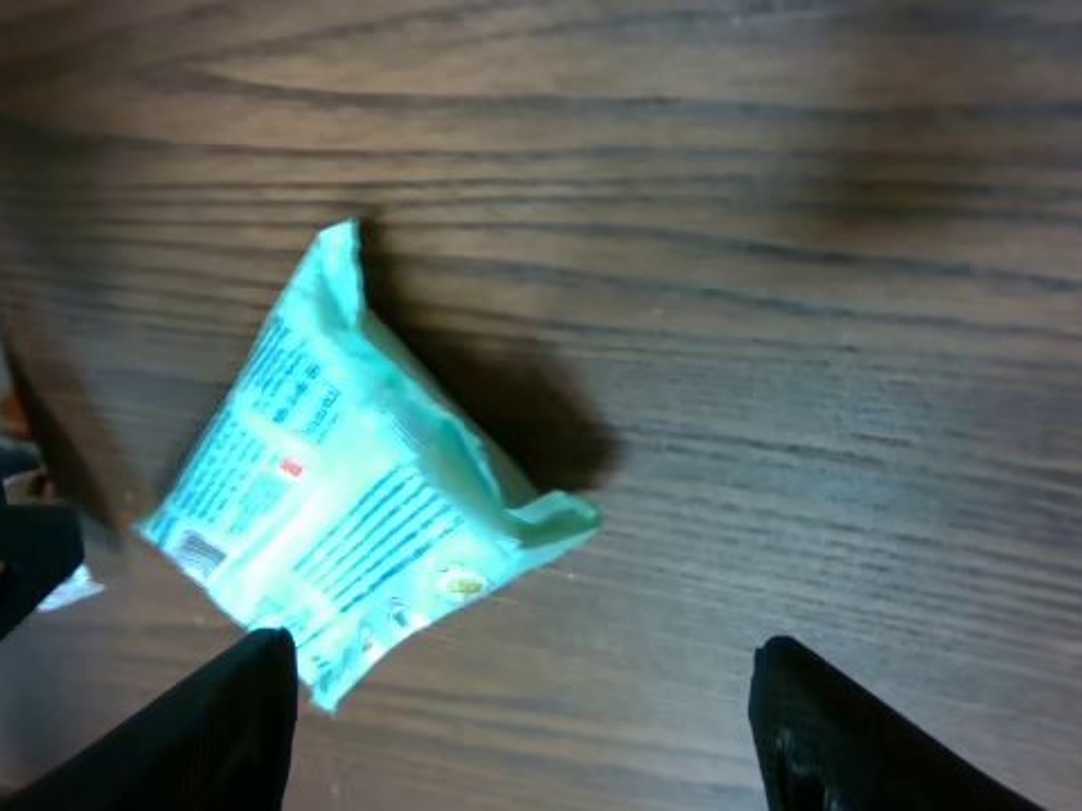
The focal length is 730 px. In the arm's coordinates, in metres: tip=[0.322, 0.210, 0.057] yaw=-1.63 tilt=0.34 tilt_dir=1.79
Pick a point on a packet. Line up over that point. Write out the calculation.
Packet: pixel (348, 519)
Going straight down, the gripper lands at: (636, 422)
Offset right in the image ≈ -0.056 m
Offset up in the image ≈ -0.023 m
Image right, in the arm's axes = (cos(yaw), sin(yaw)) = (cos(-1.63), sin(-1.63)) = (-0.059, -0.998)
Image up, in the arm's axes = (-sin(yaw), cos(yaw)) = (0.998, -0.059)
Move = offset right × image right + offset up × image up = -0.056 × (-0.059, -0.998) + (-0.023) × (0.998, -0.059) = (-0.020, 0.057) m
Goal = tip + move = (0.322, 0.210) + (-0.020, 0.057) = (0.302, 0.267) m
Length of the move = √((-0.020)² + 0.057²) = 0.060 m
Lined up to begin with (within 0.02 m)? 0.060 ≥ 0.02, so no
